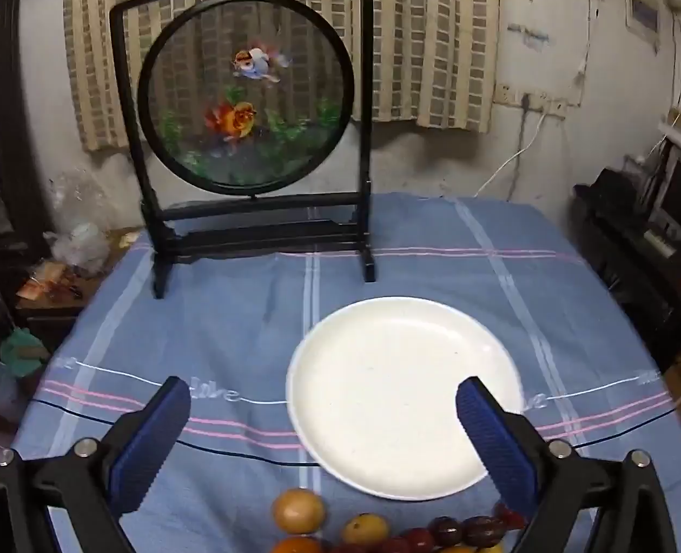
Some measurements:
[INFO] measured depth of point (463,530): 21.3 cm
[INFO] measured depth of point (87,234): 99.2 cm
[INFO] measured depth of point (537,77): 88.2 cm
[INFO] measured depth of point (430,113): 85.7 cm
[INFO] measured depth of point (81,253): 91.3 cm
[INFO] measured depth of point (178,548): 19.9 cm
